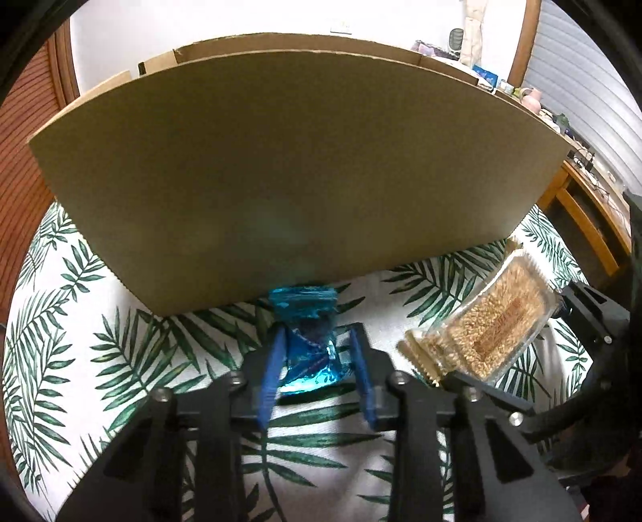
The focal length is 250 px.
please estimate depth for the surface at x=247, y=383 75 mm
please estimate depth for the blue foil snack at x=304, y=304 130 mm
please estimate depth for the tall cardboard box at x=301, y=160 69 mm
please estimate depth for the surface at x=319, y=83 49 mm
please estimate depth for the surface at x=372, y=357 92 mm
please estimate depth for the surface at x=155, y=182 57 mm
